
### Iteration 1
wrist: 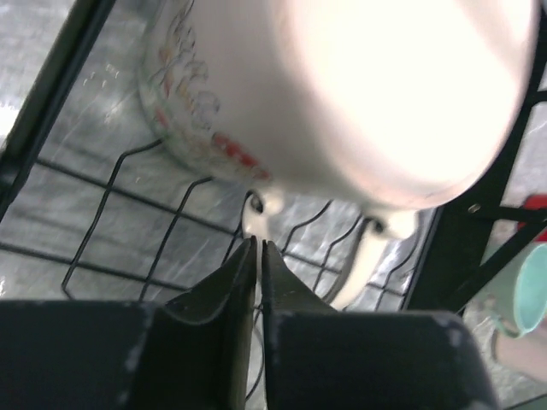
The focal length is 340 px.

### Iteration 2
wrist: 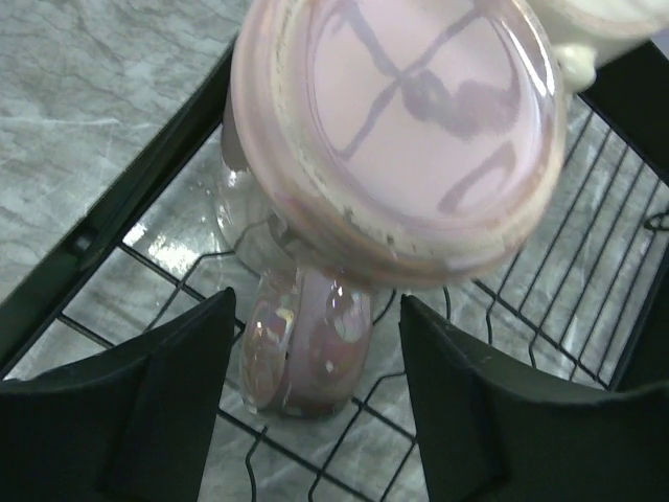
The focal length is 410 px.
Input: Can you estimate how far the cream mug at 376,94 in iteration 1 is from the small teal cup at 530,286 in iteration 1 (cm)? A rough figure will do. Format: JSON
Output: {"value_cm": 41}
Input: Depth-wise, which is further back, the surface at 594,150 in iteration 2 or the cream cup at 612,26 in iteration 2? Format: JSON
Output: {"value": "surface at 594,150 in iteration 2"}
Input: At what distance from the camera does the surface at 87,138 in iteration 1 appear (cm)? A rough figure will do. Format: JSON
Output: {"value_cm": 16}
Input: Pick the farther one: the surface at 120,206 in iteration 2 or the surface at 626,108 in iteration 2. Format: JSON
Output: {"value": "surface at 626,108 in iteration 2"}
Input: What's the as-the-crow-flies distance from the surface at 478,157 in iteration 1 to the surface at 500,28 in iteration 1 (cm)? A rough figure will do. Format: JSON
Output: {"value_cm": 3}
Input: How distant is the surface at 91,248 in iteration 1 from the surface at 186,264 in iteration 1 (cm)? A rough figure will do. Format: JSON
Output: {"value_cm": 5}
